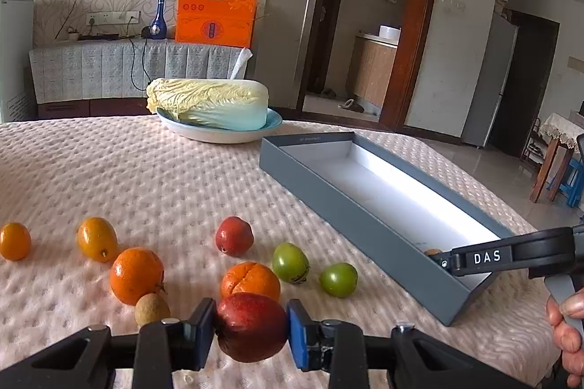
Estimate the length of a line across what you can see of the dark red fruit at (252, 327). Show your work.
Physical size ≈ 3.0 cm
Opposite edges: (252, 293), (252, 362)
Size in the image = 362 − 293 = 69 px
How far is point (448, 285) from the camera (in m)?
0.22
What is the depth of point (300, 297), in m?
0.25
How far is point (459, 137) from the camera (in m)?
2.82
